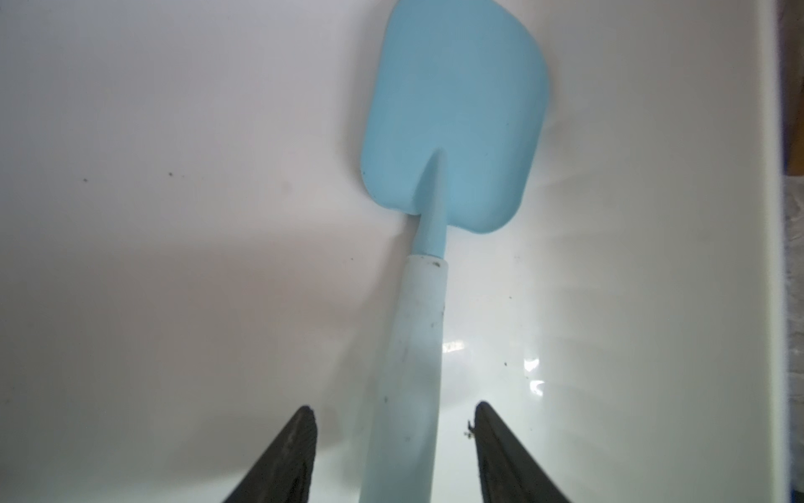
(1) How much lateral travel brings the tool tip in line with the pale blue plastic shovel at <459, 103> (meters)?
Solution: Right: 0.025 meters
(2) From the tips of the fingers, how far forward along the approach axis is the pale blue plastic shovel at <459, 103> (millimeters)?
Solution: 60 millimeters
